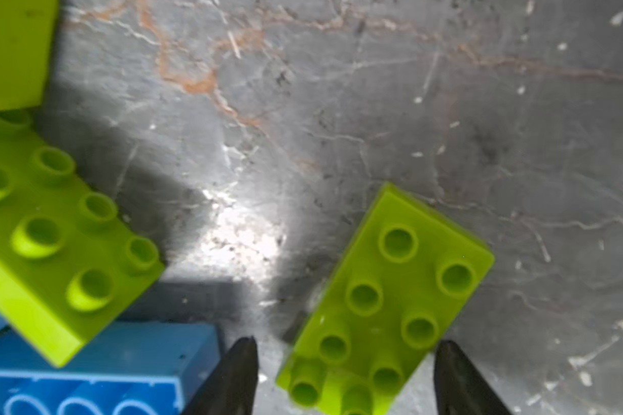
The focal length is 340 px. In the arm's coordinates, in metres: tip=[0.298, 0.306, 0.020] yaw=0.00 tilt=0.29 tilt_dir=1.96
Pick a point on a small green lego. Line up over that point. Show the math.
Small green lego: at (387, 304)
Going straight down, the gripper lands at: (345, 354)
Error right in the image ≈ 0.012 m
Error up in the image ≈ 0.017 m
Image right, in the arm's axes = (cos(yaw), sin(yaw)) = (cos(0.00), sin(0.00)) = (1.000, 0.000)
Image up, in the arm's axes = (-sin(yaw), cos(yaw)) = (0.000, 1.000)
Move = error right × image right + error up × image up = 0.012 × (1.000, 0.000) + 0.017 × (0.000, 1.000) = (0.012, 0.017) m
New position = tip + move = (0.298, 0.306) + (0.012, 0.017) = (0.310, 0.323) m
Length of the move = √(0.012² + 0.017²) = 0.021 m
Lined up to begin with (within 0.02 m)? 0.021 ≥ 0.02, so no
